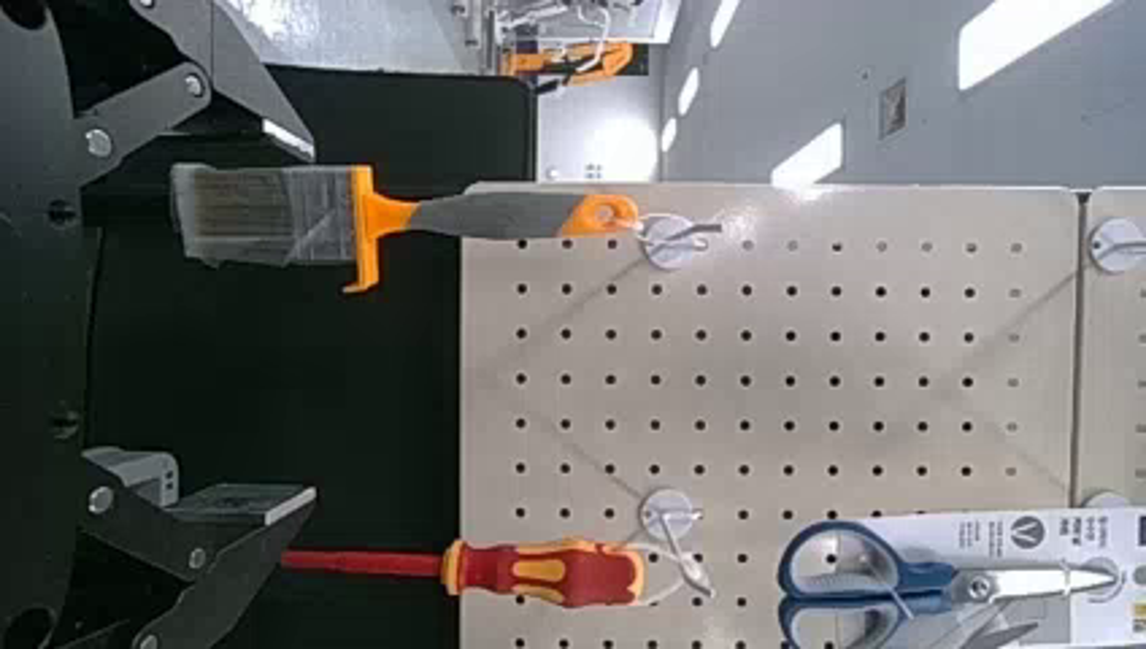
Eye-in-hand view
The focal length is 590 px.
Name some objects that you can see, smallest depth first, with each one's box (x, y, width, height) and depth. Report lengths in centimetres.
1. red screwdriver: [281, 538, 365, 70], 28.5 cm
2. blue scissors: [778, 522, 338, 127], 30.1 cm
3. white pegboard hook: [635, 214, 89, 56], 37.3 cm
4. white pegboard hook: [641, 489, 75, 109], 37.5 cm
5. beige pegboard: [1076, 189, 70, 314], 37.9 cm
6. beige pegboard: [462, 184, 616, 465], 37.9 cm

